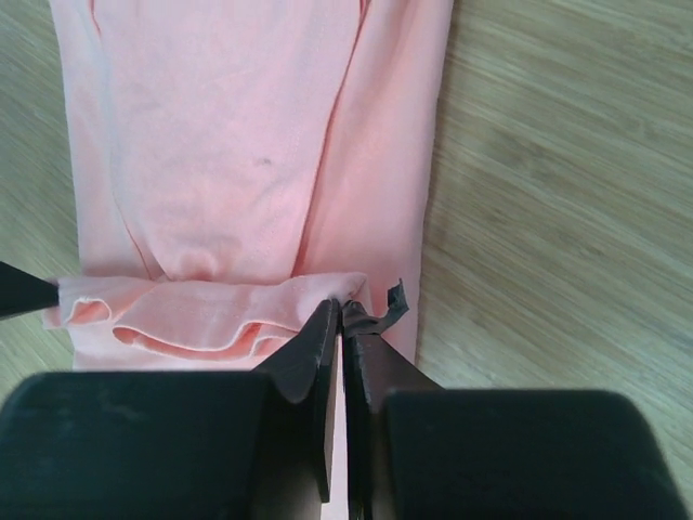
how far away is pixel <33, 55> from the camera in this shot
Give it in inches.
That's 11.5in.

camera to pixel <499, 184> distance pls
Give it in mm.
Close to 166mm.

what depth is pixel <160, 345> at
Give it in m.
About 0.226m.

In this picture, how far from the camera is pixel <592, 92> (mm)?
Pixel <592, 92> sits about 148mm away.

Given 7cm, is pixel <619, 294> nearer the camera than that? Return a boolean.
False

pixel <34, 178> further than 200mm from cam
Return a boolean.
True

